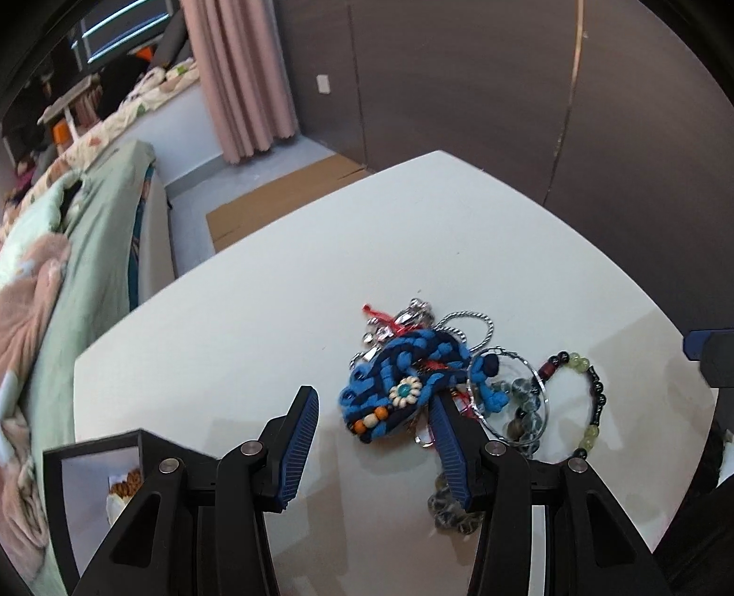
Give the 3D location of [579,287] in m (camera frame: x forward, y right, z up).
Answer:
(0.160, 0.145, 0.010)

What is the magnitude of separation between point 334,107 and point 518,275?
1212 millimetres

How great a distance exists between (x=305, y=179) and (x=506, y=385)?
120.0 centimetres

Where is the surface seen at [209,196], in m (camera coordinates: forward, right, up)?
(1.208, -0.764, 0.506)

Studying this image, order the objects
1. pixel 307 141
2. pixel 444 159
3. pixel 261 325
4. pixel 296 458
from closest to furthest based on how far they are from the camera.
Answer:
pixel 296 458
pixel 261 325
pixel 444 159
pixel 307 141

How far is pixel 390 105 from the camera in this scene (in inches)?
30.61

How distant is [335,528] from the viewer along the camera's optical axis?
100 millimetres

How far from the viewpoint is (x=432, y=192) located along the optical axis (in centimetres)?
23.4

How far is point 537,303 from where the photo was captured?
158 mm

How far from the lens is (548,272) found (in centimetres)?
17.0

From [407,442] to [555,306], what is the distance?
0.402 feet

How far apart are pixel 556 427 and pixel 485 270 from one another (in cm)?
10.6

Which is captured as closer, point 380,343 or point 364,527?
point 364,527

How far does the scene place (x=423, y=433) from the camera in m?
0.123

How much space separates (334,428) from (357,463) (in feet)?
0.068

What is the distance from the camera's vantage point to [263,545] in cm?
4.3

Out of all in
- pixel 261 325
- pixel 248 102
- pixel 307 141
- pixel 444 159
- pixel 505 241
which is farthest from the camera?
pixel 307 141

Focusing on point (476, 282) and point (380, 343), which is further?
point (476, 282)

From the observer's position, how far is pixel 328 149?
131.2 cm

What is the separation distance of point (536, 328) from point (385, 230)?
0.125m

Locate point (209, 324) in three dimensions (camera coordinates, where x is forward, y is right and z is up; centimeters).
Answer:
(17.6, -10.7, -1.7)

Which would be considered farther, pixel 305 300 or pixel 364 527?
pixel 305 300

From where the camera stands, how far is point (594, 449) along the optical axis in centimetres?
10.0
